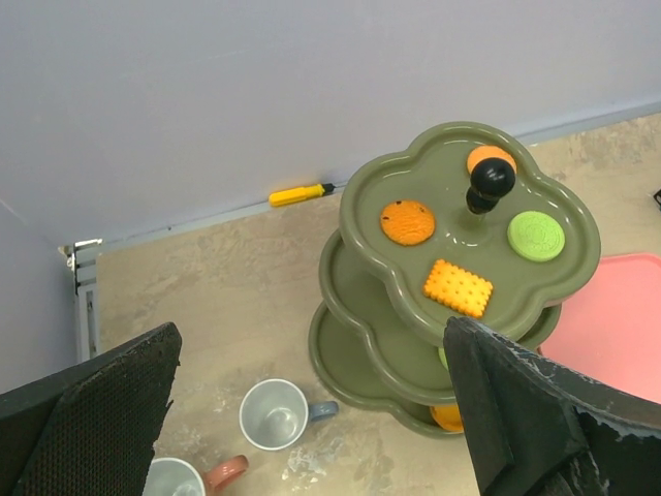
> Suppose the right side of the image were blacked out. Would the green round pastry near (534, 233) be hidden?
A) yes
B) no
A) yes
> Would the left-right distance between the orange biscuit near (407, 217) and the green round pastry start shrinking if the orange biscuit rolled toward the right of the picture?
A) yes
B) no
A) yes
